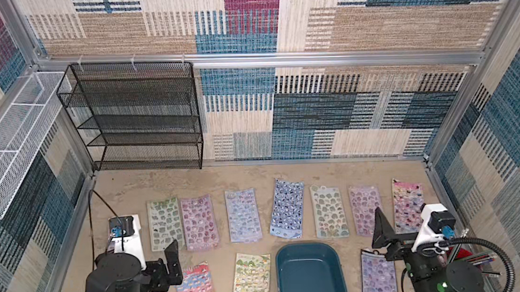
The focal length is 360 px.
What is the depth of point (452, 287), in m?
0.538
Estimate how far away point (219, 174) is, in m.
1.207
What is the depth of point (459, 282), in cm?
54.2
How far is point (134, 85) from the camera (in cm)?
104.6
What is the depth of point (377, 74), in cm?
103.0
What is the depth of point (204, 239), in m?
1.034
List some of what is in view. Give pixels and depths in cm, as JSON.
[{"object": "black wire mesh shelf", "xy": [127, 114], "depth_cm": 112.0}]
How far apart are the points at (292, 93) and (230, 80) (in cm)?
19.2
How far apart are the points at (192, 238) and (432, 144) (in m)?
0.866
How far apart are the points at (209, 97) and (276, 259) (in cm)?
52.4
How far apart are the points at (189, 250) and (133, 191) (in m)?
0.303
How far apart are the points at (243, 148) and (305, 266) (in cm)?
47.8
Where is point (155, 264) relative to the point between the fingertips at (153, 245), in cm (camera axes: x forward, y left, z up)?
-10.5, -3.2, -1.8
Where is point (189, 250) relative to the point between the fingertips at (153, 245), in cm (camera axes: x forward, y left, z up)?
32.6, -1.5, -5.8
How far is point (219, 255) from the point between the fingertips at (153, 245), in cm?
34.1
